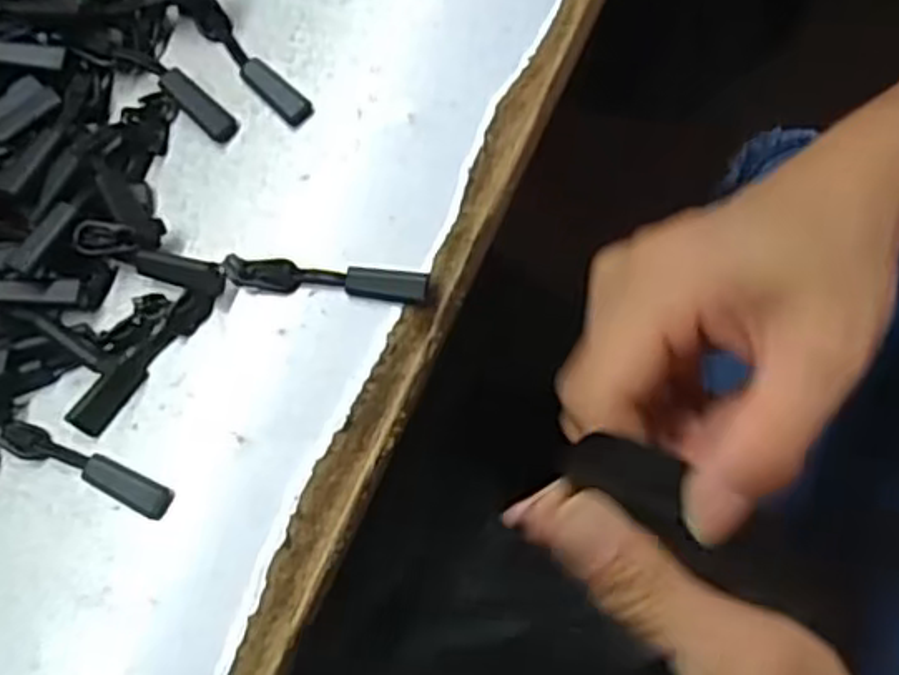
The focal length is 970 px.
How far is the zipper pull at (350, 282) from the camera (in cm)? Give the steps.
Endpoints: (223, 271), (430, 288)
Physical size ≈ 6.0 cm
Apparent size = √((430 - 223)² + (288 - 271)²) = 208 px
Depth = focal length × physical size / apparent size = 970 × 6.0 / 208 = 28.0 cm
